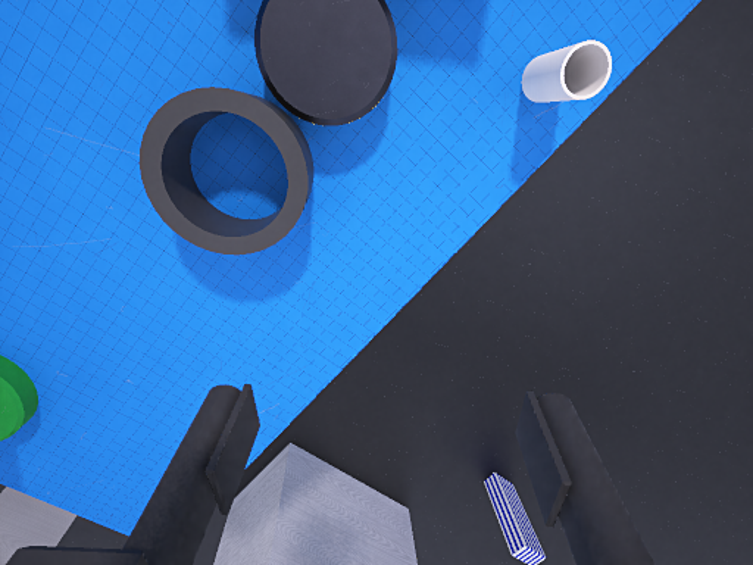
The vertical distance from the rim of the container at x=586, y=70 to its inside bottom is 5.1 cm.
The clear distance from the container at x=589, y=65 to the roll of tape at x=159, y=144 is 15.8 cm.
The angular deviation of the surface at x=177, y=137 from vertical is 1°.
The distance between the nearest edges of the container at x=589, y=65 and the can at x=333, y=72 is 9.3 cm.
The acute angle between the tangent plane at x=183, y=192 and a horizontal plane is 90°.
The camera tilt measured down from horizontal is 67°.
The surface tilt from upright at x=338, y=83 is 90°.
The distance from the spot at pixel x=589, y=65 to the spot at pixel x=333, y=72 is 15.9 cm.
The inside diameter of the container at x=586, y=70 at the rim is 2.7 cm.
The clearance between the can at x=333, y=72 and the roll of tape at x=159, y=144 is 0.4 cm.
